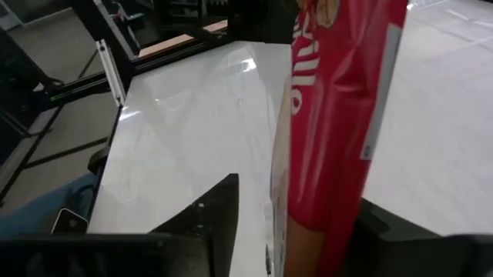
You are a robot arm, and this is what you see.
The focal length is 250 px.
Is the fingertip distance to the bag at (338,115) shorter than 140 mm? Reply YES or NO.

YES

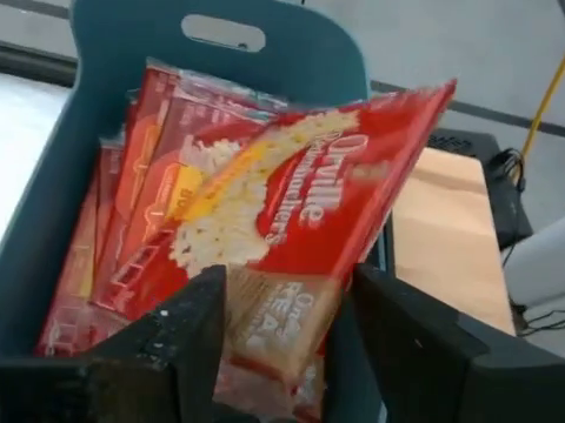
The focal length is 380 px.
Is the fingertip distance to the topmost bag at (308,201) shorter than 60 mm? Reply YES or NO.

YES

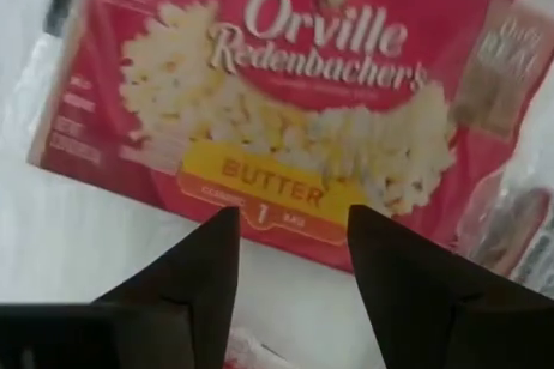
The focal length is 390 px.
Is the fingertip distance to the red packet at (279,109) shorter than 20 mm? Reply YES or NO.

NO

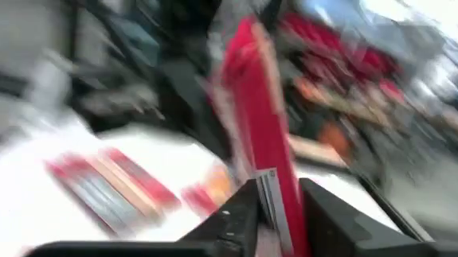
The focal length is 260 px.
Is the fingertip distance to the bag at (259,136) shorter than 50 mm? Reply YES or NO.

YES

